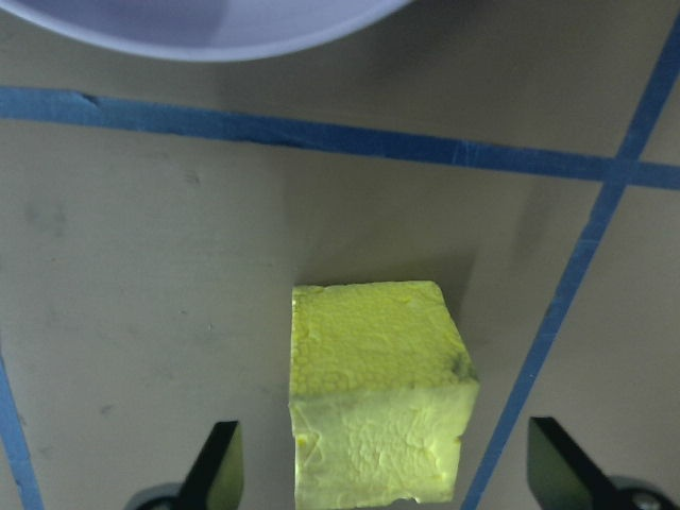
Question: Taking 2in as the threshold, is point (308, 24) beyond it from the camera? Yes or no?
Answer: yes

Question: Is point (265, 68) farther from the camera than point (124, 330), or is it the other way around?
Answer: point (124, 330)

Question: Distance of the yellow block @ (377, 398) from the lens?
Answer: about 6.1in

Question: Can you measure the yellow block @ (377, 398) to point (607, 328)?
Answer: about 5.3in

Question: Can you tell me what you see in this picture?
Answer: A yellow, foam-like block sits between two dark gripper fingers on a greyish surface marked with blue tape, with part of a pale, round-edged dish at the top.

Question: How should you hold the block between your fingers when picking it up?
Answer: Grip it gently by its opposite sides, since it looks soft and could get dented or torn.

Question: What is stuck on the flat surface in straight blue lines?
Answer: Tape

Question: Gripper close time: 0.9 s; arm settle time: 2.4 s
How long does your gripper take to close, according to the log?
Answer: 0.9 seconds

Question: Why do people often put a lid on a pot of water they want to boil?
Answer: The lid keeps heat in, so the water boils sooner.

